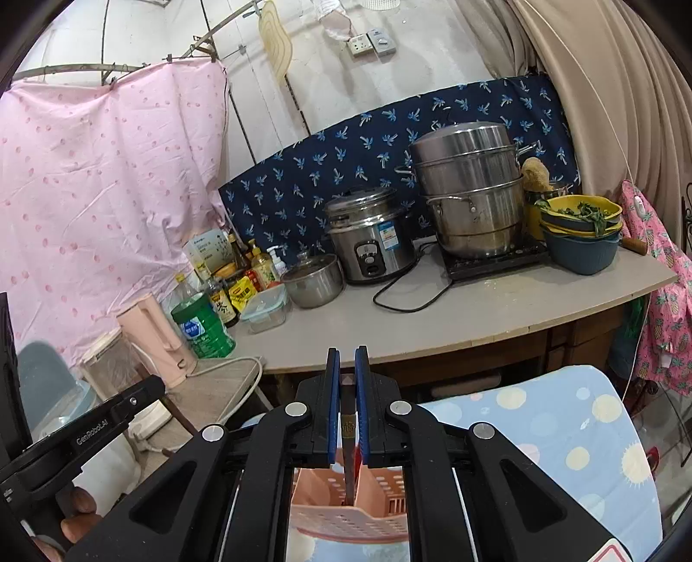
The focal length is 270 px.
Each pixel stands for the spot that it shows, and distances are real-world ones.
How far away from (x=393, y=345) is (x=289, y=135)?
3.120 ft

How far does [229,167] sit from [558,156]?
1.349 meters

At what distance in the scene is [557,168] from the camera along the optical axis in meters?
0.621

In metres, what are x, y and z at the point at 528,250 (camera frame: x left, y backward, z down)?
(-0.449, -0.553, -0.100)

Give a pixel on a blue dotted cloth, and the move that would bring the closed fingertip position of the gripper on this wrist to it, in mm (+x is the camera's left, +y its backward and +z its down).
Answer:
(562, 415), offset (-294, -120, 135)

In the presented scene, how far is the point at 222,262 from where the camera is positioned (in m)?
1.021

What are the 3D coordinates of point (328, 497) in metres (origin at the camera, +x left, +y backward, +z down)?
(0.022, -0.242, 0.239)

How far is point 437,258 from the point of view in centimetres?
81.7

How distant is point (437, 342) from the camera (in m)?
0.469

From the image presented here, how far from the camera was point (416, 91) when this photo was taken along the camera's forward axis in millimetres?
796

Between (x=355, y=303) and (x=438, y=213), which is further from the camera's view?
(x=355, y=303)

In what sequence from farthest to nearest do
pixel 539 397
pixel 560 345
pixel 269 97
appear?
pixel 269 97, pixel 560 345, pixel 539 397

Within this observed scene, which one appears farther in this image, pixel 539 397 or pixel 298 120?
pixel 298 120

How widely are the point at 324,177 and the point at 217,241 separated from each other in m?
0.522

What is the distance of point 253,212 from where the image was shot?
1.074m

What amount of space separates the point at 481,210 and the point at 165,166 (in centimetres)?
103.5

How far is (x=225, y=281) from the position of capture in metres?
0.907

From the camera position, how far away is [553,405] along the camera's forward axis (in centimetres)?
27.1
